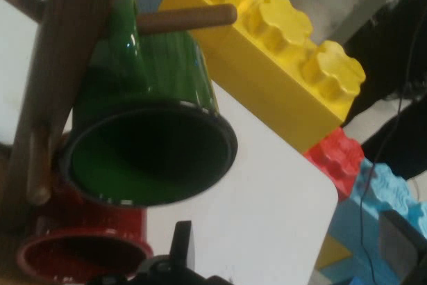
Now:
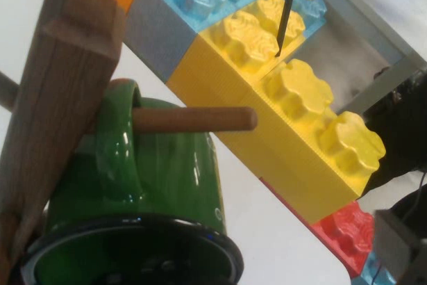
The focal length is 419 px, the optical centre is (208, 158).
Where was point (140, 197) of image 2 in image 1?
[149, 88]
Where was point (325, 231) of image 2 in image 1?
[314, 159]
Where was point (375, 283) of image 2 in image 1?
[363, 202]
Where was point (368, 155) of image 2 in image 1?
[349, 81]
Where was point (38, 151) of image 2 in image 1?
[63, 56]
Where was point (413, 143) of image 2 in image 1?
[391, 65]
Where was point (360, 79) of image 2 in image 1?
[339, 11]
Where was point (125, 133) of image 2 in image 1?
[132, 35]
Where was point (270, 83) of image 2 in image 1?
[250, 19]
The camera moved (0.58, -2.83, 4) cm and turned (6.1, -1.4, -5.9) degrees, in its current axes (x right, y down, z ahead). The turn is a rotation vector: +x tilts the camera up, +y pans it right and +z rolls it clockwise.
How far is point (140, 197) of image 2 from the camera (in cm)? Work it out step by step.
Same point in image 1: (149, 88)
Lens distortion: small
With the camera's turn undone = (149, 88) rotated by (-6.1, 1.4, 5.9) degrees = (165, 128)
Parallax in y = 128 - 197 = -69 px
Pixels from centre = 128 - 158 = -30 px
Depth = (focal length * move down - pixels from centre * move ahead) / parallax = (419 * (-2.83) - (-30) * 4) / (-69) = (-1185.77 - (-120)) / (-69) = -1065.77 / (-69) = 15.4 cm
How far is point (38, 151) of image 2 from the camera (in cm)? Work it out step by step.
Same point in image 1: (63, 56)
Lens distortion: small
With the camera's turn undone = (63, 56) rotated by (-6.1, 1.4, 5.9) degrees = (86, 89)
Parallax in y = 89 - 151 = -62 px
Pixels from centre = 89 - 158 = -69 px
Depth = (focal length * move down - pixels from centre * move ahead) / parallax = (419 * (-2.83) - (-69) * 4) / (-62) = (-1185.77 - (-276)) / (-62) = -909.77 / (-62) = 14.7 cm
